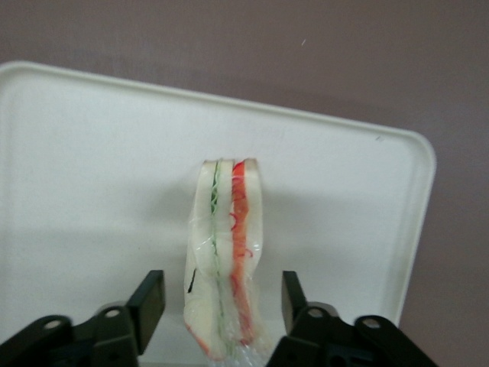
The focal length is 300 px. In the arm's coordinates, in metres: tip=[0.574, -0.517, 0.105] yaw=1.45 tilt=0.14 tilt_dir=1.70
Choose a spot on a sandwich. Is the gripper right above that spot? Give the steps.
Sandwich: at (226, 261)
Going straight down, the gripper lands at: (220, 257)
Error right in the picture: about 0.004 m
Error up in the picture: about -0.002 m
Picture right, in the arm's axes = (cos(yaw), sin(yaw)) = (cos(1.45), sin(1.45)) = (0.121, 0.993)
Picture up, in the arm's axes = (-sin(yaw), cos(yaw)) = (-0.993, 0.121)
Move = error right * picture right + error up * picture up = 0.004 * (0.121, 0.993) + (-0.002) * (-0.993, 0.121) = (0.002, 0.004) m
New position = tip + move = (0.574, -0.517) + (0.002, 0.004) = (0.576, -0.513) m
Distance to move = sqrt(0.002^2 + 0.004^2) = 0.004 m
Lined up (within 0.02 m)? 0.004 < 0.02, so yes
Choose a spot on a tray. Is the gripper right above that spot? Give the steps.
Tray: at (92, 153)
Going straight down, the gripper lands at: (220, 257)
Error right in the picture: about -0.099 m
Error up in the picture: about 0.071 m
Picture right, in the arm's axes = (cos(yaw), sin(yaw)) = (cos(1.45), sin(1.45)) = (0.121, 0.993)
Picture up, in the arm's axes = (-sin(yaw), cos(yaw)) = (-0.993, 0.121)
Move = error right * picture right + error up * picture up = -0.099 * (0.121, 0.993) + 0.071 * (-0.993, 0.121) = (-0.082, -0.090) m
New position = tip + move = (0.574, -0.517) + (-0.082, -0.090) = (0.492, -0.607) m
Distance to move = sqrt((-0.082)^2 + (-0.090)^2) = 0.122 m
Lined up (within 0.02 m)? 0.122 >= 0.02, so no
